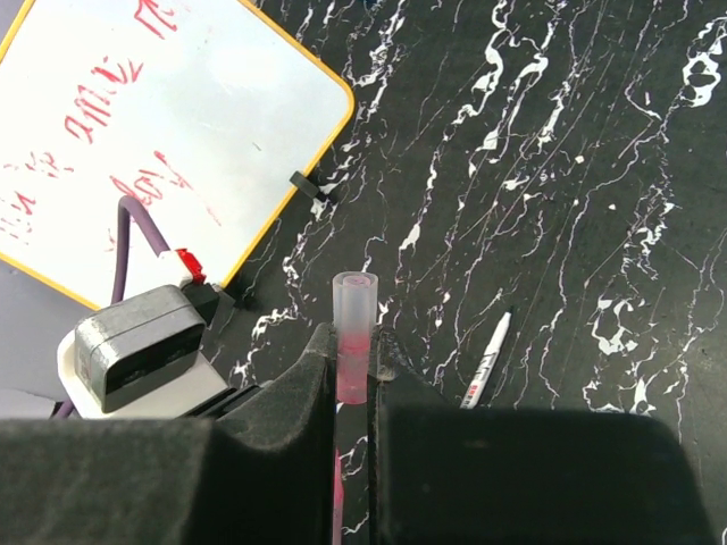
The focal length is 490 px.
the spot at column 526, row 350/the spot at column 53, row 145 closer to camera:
the spot at column 526, row 350
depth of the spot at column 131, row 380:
7.6 inches
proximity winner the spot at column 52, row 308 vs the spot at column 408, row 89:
the spot at column 408, row 89
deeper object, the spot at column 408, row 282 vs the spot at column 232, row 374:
the spot at column 232, row 374
